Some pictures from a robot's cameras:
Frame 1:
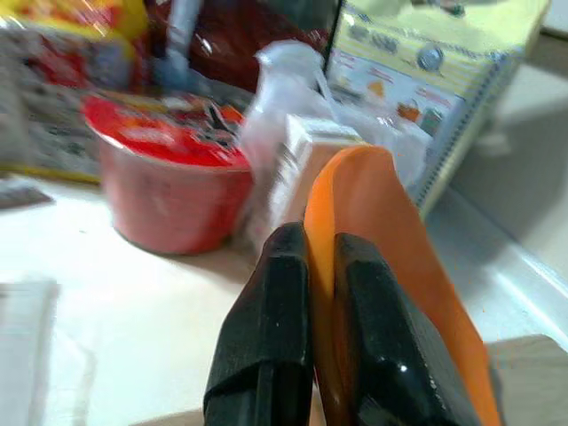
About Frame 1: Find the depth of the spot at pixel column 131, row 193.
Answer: About 223 mm.
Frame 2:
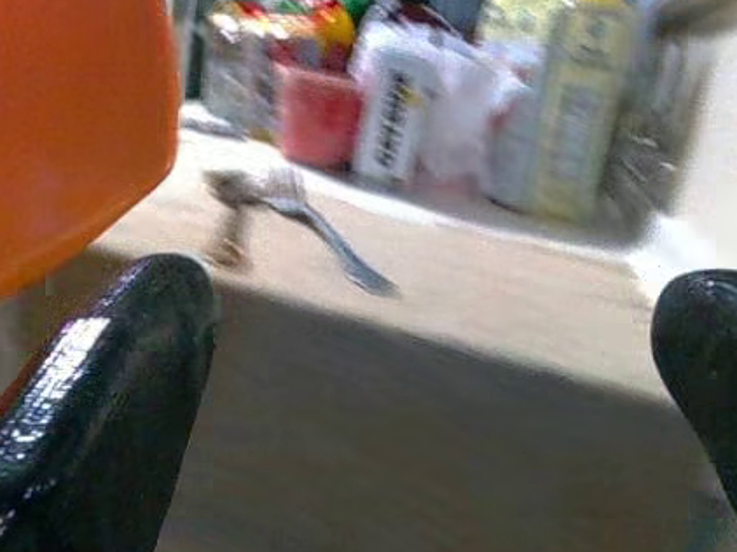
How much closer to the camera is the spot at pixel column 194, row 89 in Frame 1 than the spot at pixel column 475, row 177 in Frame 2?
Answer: 320 mm.
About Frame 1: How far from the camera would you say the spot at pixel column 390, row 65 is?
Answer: About 272 mm.
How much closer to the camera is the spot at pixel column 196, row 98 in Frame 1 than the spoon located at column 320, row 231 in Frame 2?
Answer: 141 mm.
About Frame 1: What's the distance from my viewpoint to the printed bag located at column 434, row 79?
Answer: About 259 mm.
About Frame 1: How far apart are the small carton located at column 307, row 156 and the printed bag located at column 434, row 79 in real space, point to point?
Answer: About 132 mm.
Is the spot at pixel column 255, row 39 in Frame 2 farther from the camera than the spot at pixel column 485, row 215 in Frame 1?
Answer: Yes.
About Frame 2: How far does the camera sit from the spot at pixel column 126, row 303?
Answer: About 81 mm.
